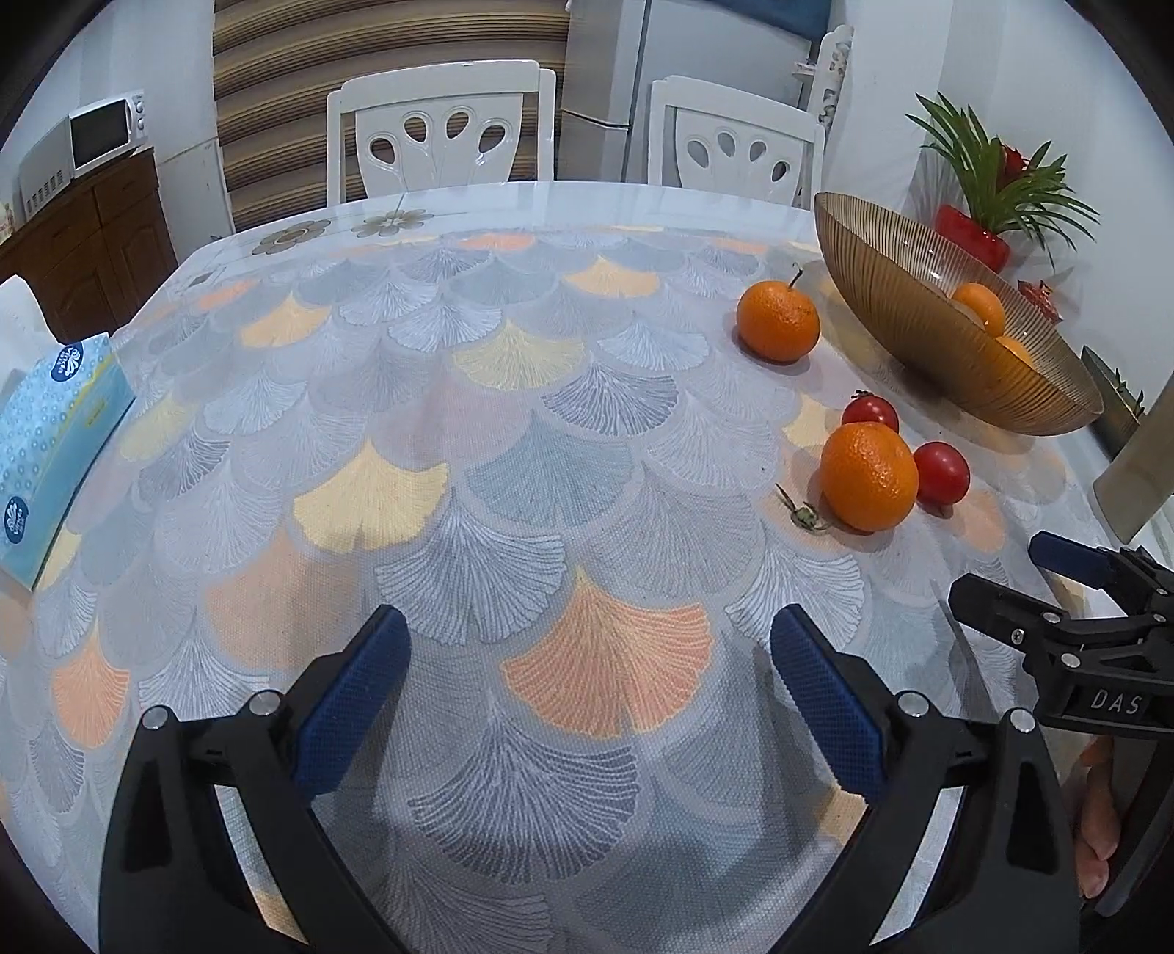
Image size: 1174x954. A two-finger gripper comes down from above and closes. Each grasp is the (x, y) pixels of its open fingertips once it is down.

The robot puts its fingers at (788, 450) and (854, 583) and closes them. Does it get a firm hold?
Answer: No

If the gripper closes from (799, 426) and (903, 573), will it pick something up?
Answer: Yes

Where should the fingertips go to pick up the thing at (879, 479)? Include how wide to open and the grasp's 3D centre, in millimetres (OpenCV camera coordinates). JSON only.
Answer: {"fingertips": [[787, 465], [917, 520]], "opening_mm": 63, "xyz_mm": [102, 4, 151]}

